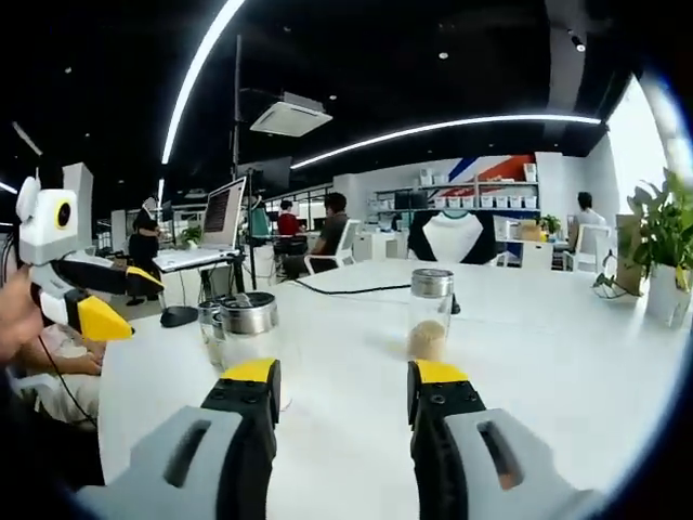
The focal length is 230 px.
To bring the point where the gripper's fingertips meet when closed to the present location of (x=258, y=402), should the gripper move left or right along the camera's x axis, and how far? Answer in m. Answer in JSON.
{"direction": "left", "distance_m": 0.041}

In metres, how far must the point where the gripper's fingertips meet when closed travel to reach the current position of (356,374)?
0.168

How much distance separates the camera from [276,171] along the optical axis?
1.963m

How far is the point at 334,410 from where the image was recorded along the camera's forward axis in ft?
0.666

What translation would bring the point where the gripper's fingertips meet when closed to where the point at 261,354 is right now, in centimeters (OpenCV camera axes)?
(-8.5, 3.0, 5.6)

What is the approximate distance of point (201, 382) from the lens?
226 millimetres

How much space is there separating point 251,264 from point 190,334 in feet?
5.461

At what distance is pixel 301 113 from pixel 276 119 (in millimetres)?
400

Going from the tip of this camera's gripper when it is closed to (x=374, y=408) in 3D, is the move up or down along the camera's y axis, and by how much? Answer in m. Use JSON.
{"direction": "down", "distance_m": 0.103}

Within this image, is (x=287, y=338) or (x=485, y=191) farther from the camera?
(x=485, y=191)

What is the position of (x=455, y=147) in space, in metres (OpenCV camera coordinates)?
(2.654, -2.643, 4.483)

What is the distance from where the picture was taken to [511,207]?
3629 mm

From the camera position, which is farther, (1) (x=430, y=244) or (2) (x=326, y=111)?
(2) (x=326, y=111)

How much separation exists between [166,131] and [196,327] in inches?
147.98

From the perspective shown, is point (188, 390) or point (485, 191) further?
point (485, 191)

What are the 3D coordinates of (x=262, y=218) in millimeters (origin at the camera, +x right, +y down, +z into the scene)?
(-706, -359, 1890)

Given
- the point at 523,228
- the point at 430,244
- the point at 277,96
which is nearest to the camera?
the point at 430,244

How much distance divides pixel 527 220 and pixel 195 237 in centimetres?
440.4

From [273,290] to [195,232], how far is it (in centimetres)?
282.4

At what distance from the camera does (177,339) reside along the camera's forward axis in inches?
13.05

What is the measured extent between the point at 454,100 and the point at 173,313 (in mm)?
3993

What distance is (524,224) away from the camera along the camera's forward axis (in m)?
2.113

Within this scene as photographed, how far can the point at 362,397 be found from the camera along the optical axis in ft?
0.732

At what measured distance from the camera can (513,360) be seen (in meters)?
0.235

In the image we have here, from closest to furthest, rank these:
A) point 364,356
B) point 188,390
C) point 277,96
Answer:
point 188,390 < point 364,356 < point 277,96

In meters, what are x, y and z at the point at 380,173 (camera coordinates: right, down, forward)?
(1.007, -2.311, 5.825)

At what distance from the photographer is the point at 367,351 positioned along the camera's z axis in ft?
1.069
